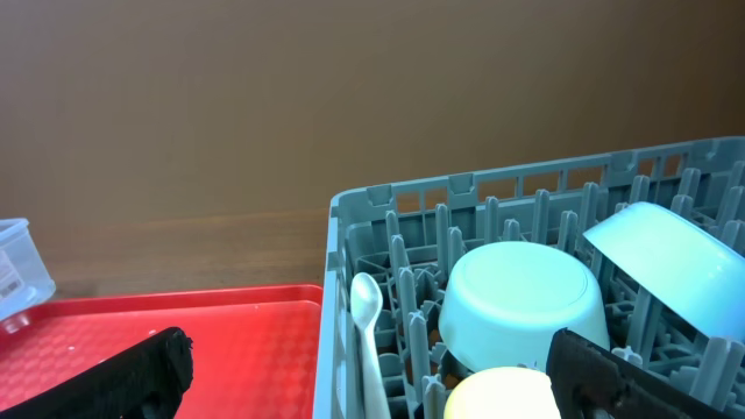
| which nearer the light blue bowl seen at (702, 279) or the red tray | The light blue bowl. |
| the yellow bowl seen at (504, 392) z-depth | 0.154 m. |
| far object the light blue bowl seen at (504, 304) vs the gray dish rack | The gray dish rack. |
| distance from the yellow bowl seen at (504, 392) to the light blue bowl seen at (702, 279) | 0.161 m. |
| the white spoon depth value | 0.324 m. |
